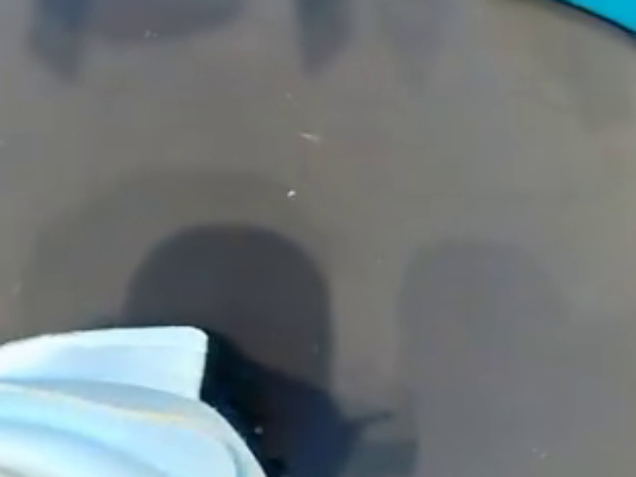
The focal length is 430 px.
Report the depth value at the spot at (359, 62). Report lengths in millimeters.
159 mm, roughly.
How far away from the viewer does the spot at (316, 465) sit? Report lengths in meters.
Somewhere near 0.140 m.
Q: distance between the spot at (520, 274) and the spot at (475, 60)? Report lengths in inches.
Straight line: 3.7 in.
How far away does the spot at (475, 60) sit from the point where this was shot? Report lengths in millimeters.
Maybe 171 mm.
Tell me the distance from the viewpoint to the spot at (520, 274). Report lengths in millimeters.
165 mm or so.
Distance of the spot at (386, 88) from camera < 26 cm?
yep
